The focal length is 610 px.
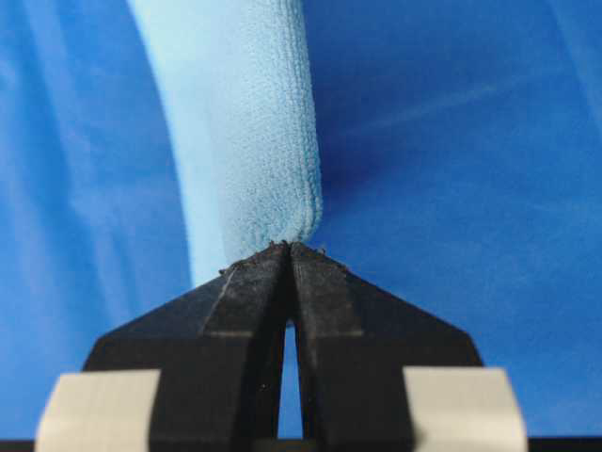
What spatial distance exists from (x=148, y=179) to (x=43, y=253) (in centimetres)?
7.3

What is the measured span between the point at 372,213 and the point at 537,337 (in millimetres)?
100

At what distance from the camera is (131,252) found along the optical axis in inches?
12.66

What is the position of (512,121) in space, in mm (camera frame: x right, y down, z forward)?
(109, -58, 311)

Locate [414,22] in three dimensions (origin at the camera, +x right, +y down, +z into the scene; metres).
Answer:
(0.063, -0.114, 0.329)

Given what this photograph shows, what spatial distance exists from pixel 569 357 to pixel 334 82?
0.183 meters

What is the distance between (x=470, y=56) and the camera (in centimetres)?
32.1

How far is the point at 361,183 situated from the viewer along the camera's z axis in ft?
1.052

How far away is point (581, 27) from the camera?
0.310m

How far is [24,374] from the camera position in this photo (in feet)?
1.058

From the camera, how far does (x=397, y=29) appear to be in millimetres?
330

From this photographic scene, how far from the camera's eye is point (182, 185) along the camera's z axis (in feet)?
1.035

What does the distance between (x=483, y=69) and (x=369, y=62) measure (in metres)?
0.059

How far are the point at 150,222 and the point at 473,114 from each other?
17.7 cm

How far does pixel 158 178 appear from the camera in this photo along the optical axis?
0.319 m

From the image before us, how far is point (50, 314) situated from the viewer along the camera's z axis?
1.078 feet

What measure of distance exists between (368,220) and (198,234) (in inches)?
3.44

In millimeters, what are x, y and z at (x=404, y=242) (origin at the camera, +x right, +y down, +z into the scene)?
(55, 4, 311)
